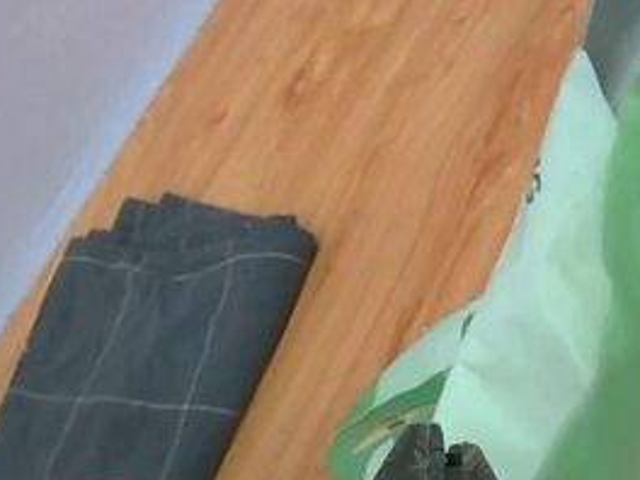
**Question:** Estimate depth: the point at 393,190. (Unit: centimeters) A rough figure will do. Just the number.
**Answer:** 58

**Question:** Please compare the point at 253,316 and the point at 360,32 and say which is nearer to the camera.
**Answer:** point at 253,316

**Question:** Quick one: the point at 287,144 nearer the lens than the point at 442,478?
**Answer:** no

**Question:** Can you measure the point at 393,190 to the point at 270,112, in centimeters? A rough figure will do. Just the number.
**Answer:** 15

